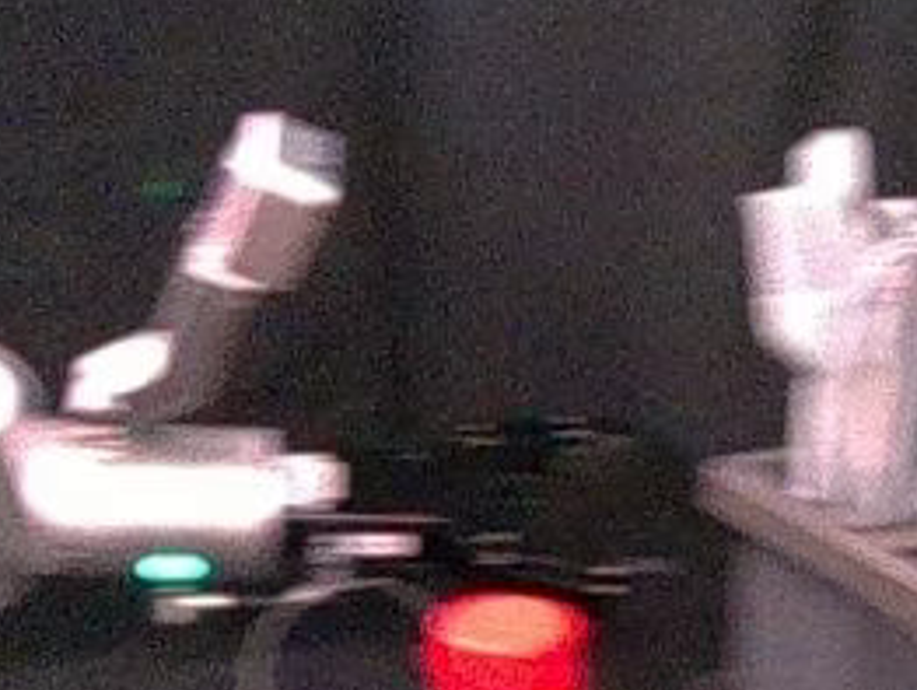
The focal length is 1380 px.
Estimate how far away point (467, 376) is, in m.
1.005
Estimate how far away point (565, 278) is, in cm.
100.0
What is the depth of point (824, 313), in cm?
39.5
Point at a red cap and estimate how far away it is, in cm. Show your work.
Position in the image: (505, 656)
Endpoints: (425, 668), (586, 668)
Size in pixels = 586 - 425 = 161 px
Real size: about 3.4 cm
Distance = focal length * real size / size in pixels = 1380 * 3.4 / 161 = 29.1 cm
